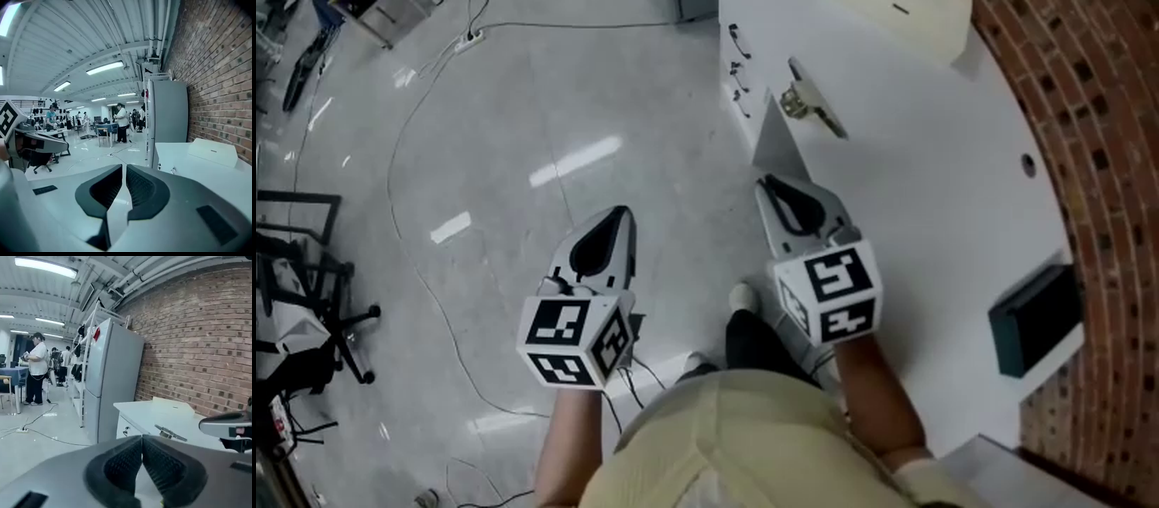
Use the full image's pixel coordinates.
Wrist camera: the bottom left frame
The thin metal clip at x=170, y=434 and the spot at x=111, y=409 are 90.0 centimeters apart.
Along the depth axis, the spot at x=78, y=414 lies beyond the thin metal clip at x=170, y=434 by 153.1 centimeters.
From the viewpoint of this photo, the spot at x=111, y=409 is 119.9 centimeters away.
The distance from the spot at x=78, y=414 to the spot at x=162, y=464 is 218.9 centimeters.
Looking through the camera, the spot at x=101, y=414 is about 112.3 centimeters away.
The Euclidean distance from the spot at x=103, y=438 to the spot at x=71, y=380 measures 188.4 centimeters.
